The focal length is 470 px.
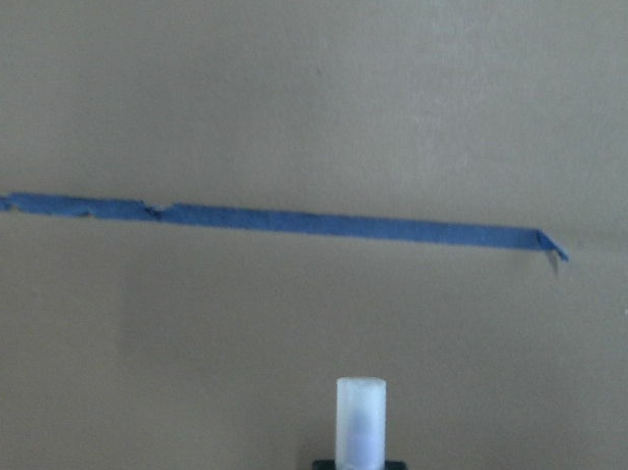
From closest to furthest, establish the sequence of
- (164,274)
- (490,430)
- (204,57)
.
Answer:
(490,430), (164,274), (204,57)

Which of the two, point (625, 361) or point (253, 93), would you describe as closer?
point (625, 361)

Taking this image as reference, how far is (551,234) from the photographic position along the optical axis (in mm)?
224

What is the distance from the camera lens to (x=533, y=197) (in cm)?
22.9

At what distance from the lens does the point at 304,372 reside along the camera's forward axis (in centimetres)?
21.5

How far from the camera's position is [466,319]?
8.56 inches

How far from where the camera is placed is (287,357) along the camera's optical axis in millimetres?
217

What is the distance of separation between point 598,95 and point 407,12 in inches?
4.24

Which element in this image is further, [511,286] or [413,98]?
[413,98]

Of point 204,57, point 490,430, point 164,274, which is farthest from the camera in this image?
point 204,57

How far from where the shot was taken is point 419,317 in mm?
219

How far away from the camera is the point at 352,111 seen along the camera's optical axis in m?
0.24

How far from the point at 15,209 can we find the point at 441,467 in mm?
237

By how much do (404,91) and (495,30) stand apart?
2.39 inches

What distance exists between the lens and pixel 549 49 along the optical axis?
246mm

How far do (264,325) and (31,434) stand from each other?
0.380ft

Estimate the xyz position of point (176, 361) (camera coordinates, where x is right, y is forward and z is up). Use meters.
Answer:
(-0.064, 0.219, -0.058)

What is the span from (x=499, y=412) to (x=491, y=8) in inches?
8.09

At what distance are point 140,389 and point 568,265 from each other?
0.678 feet

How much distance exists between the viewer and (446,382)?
212 millimetres

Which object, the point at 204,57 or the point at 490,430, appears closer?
the point at 490,430

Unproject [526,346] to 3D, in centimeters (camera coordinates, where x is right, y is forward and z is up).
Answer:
(9.6, 21.4, -5.1)

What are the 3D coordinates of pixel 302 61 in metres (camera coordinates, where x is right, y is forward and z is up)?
(-0.006, 0.251, 0.092)
